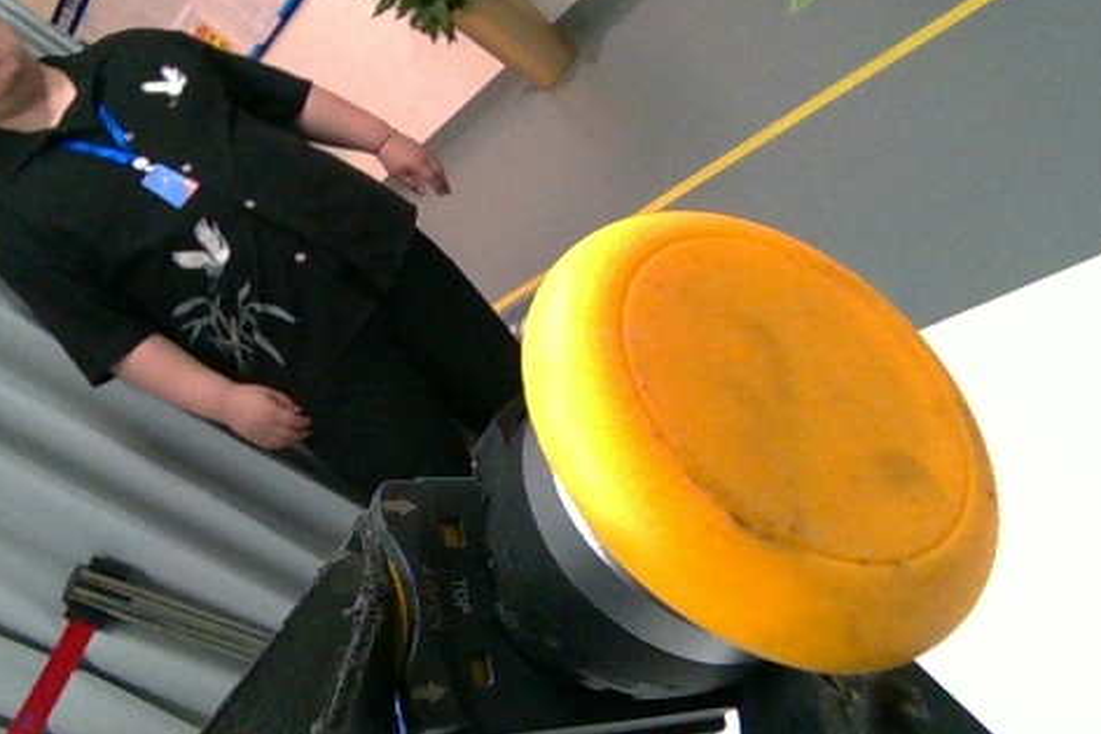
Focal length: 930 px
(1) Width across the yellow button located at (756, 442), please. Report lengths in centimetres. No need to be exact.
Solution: Around 4 centimetres across.
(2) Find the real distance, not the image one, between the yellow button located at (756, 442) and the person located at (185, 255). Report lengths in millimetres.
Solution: About 1268 millimetres, straight-line.
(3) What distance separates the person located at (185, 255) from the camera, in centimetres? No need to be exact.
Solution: It's 126 centimetres away.
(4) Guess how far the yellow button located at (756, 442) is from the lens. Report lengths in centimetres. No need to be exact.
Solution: Depth: 7 centimetres.
